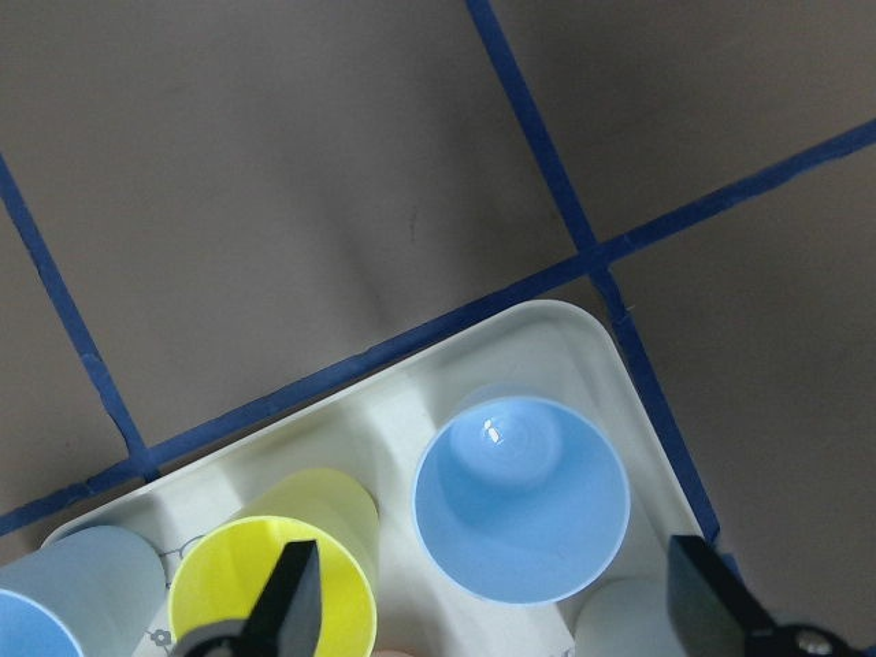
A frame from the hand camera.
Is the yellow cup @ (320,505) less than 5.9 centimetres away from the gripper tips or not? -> Nope
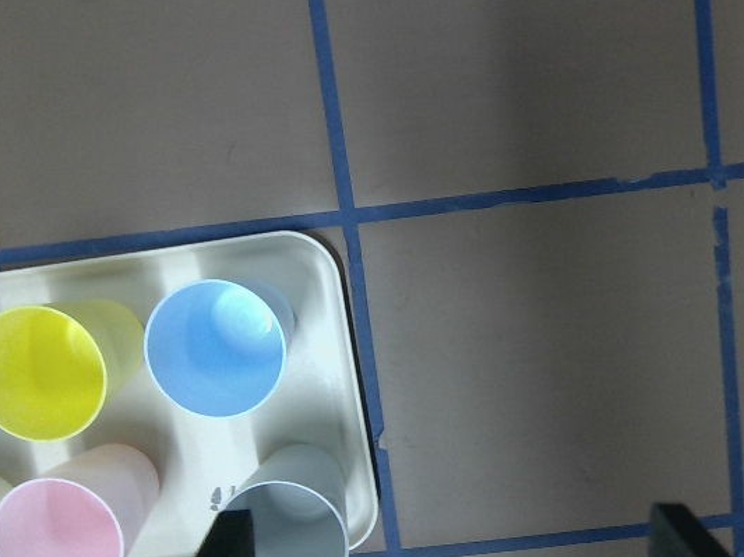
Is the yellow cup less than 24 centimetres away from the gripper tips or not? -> Nope
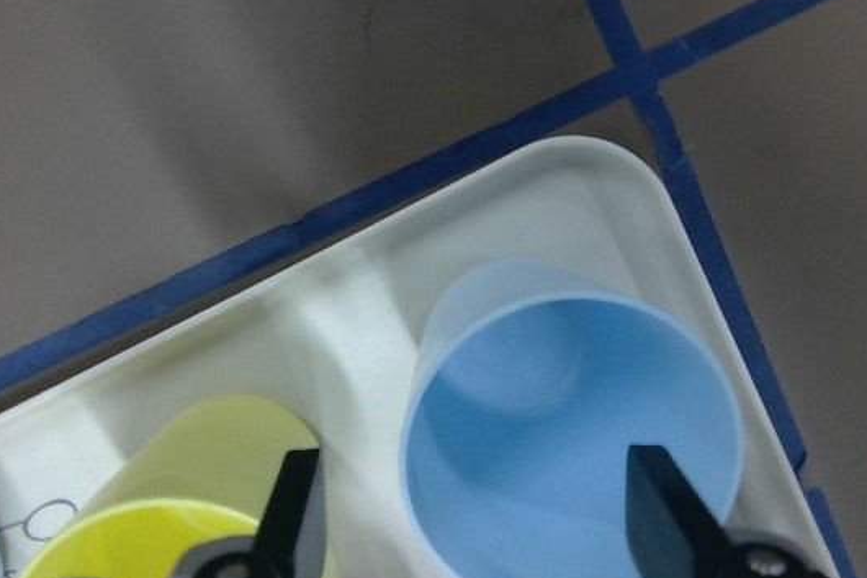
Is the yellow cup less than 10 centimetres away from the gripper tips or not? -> Yep
